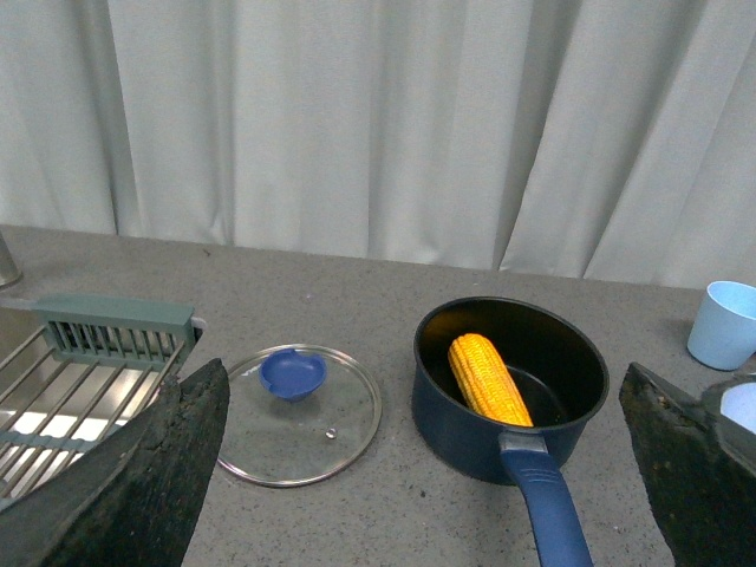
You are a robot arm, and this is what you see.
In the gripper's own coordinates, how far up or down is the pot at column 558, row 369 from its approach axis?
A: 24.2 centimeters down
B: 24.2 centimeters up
A
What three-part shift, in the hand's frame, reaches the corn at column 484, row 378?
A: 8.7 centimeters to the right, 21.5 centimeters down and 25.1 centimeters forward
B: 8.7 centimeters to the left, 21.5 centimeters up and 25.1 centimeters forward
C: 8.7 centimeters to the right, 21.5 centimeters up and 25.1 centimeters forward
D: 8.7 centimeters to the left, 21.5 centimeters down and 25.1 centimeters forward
A
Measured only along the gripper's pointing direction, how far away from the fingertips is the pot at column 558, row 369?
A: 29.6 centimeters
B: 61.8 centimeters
A
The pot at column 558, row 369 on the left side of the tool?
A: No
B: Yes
A
